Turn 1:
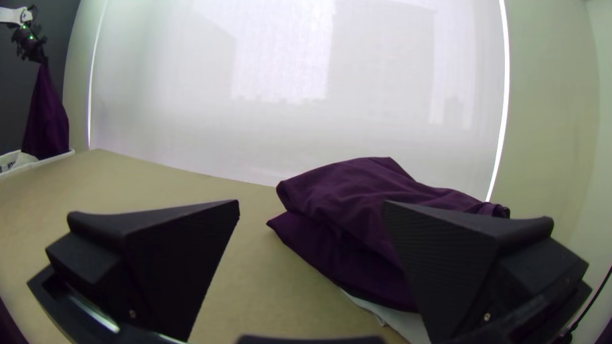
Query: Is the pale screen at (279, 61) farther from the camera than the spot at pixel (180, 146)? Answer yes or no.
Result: no
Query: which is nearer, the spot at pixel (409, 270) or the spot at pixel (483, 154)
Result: the spot at pixel (409, 270)
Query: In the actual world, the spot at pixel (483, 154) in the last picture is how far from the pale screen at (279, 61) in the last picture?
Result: 73.0 cm
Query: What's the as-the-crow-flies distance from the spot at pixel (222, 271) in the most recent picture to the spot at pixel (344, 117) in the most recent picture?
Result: 51.7 cm
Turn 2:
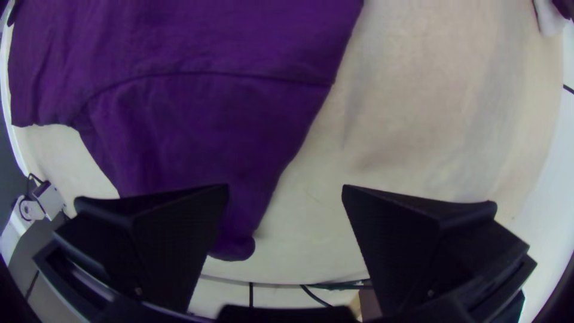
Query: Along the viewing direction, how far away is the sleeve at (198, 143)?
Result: 11.6 cm
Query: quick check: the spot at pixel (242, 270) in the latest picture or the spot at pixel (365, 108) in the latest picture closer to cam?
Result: the spot at pixel (365, 108) in the latest picture
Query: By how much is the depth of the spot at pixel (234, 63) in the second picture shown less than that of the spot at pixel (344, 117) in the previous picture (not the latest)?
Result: 53.6 cm
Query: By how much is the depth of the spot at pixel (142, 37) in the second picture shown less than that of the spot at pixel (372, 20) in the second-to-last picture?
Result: 45.4 cm
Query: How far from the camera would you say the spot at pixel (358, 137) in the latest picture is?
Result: 11.9 cm
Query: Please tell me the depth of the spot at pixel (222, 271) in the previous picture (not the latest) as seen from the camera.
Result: 26.4 cm
